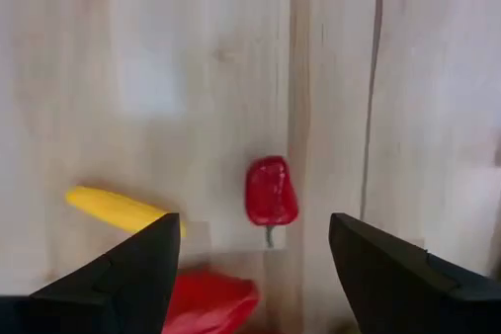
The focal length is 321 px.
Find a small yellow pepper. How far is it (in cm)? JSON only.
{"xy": [121, 210], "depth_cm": 16.0}
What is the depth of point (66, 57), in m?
0.153
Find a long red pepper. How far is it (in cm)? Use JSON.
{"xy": [205, 308], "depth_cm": 16.3}
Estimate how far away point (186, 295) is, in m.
0.167
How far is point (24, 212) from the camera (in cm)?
17.1
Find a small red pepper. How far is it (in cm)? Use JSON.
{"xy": [271, 193], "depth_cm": 15.6}
